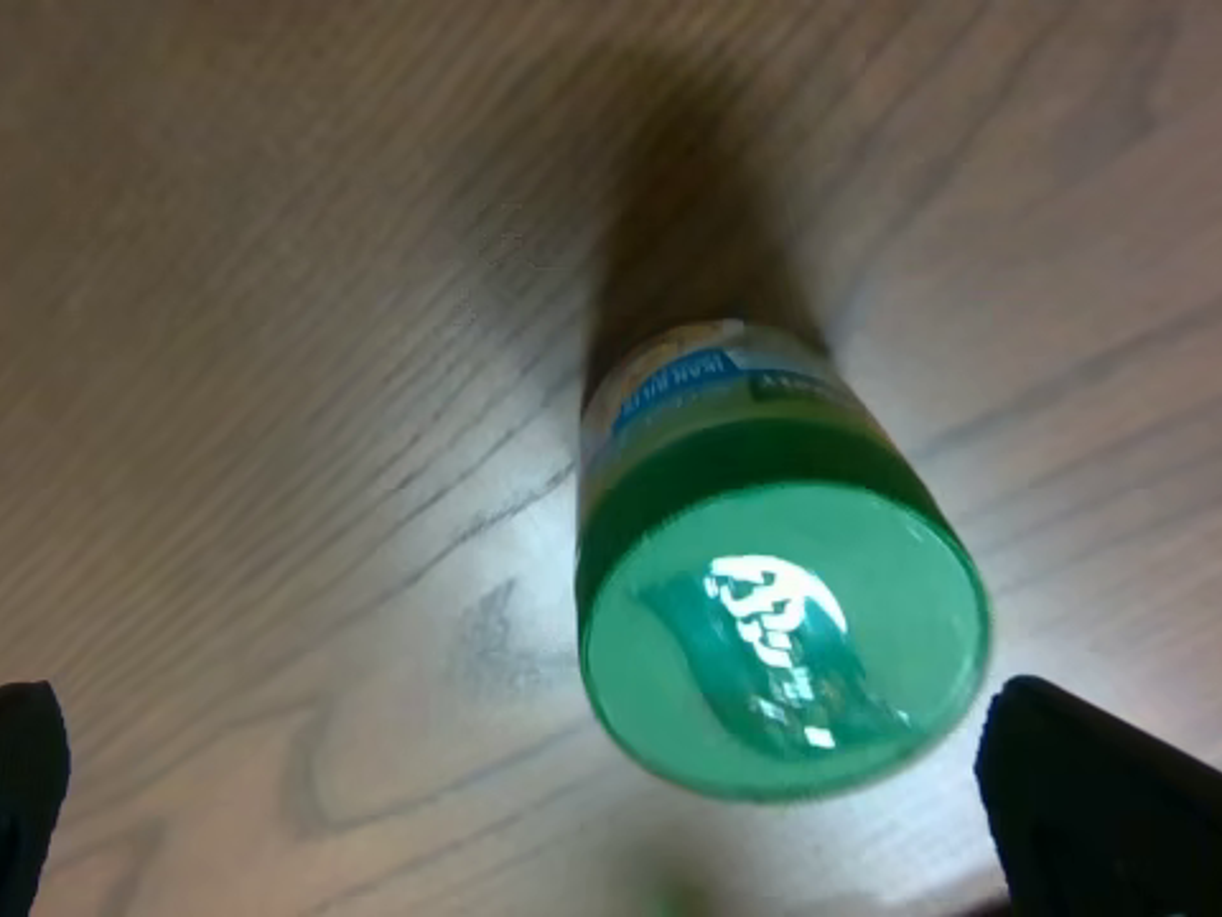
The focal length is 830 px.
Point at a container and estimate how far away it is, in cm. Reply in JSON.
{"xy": [780, 594], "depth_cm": 12.9}
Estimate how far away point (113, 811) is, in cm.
28.4
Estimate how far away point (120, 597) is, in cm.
24.3
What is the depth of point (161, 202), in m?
0.191
